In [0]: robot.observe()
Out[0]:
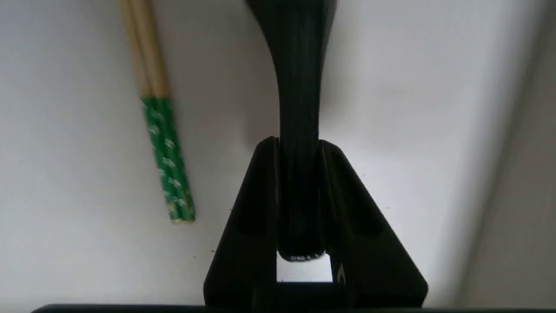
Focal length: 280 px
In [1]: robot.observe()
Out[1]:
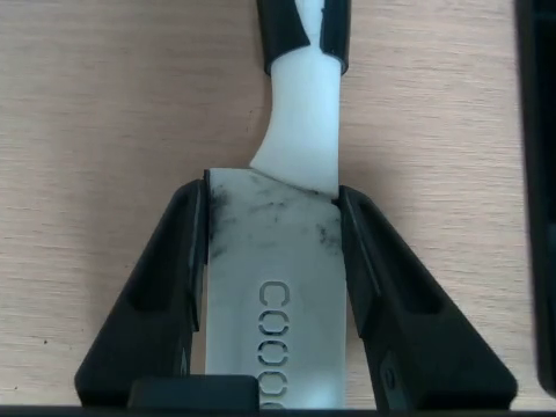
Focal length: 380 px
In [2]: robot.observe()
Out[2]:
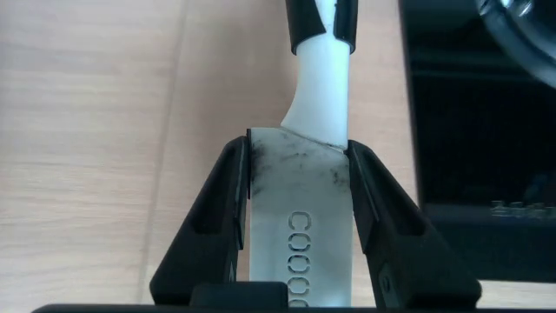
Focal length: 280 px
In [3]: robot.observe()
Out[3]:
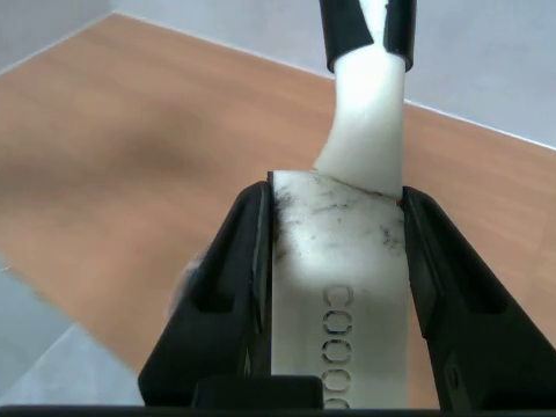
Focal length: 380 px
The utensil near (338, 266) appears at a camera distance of 11.6 cm.
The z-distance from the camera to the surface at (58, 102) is 88.7 cm.
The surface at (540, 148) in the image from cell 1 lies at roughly 15.9 cm from the camera.
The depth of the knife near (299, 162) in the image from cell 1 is 13.2 cm.
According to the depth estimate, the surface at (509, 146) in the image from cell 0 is 18.0 cm from the camera.
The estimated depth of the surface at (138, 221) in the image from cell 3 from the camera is 61.6 cm.
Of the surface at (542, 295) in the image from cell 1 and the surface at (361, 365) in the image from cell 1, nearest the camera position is the surface at (361, 365) in the image from cell 1.
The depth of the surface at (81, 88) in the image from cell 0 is 15.1 cm.
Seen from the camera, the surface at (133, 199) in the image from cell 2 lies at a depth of 22.6 cm.
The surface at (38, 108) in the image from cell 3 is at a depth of 88.2 cm.
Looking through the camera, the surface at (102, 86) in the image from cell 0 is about 15.2 cm away.
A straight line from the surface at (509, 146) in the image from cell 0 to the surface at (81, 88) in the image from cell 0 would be 25.8 cm long.
